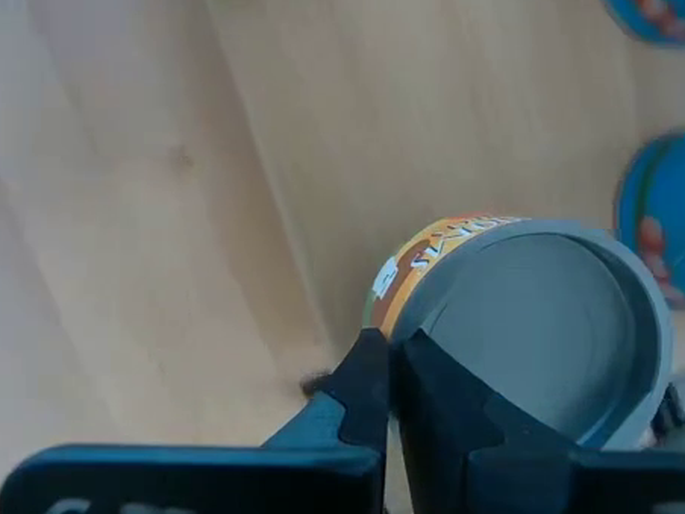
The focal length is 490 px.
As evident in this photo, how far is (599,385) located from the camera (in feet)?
0.413

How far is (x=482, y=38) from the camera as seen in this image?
0.163 metres

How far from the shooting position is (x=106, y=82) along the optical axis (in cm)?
27.4

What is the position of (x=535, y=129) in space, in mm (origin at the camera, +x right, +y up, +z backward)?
(66, 43, -167)

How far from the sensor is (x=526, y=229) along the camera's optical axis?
4.30 inches

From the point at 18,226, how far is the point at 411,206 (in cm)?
22.2

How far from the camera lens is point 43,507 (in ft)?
0.118

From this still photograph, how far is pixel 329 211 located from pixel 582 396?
3.40 inches

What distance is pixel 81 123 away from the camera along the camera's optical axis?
0.270 meters

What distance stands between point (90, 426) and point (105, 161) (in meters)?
0.147

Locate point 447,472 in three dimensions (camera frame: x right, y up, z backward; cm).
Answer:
(1.4, -2.9, -6.6)

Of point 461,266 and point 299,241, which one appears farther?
point 299,241

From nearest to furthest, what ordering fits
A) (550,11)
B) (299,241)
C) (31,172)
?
(299,241), (550,11), (31,172)

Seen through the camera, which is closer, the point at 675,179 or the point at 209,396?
the point at 675,179

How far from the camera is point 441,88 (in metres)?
0.159

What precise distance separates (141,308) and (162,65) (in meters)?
0.139

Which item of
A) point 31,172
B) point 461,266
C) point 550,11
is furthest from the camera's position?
point 31,172

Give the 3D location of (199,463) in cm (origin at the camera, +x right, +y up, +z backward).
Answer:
(-1.0, -1.5, -3.5)

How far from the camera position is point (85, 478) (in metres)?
0.035

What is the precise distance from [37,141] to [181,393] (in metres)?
0.159

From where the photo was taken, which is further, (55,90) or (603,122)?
(55,90)

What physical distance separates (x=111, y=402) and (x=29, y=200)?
11.8cm

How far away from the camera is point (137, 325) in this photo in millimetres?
274
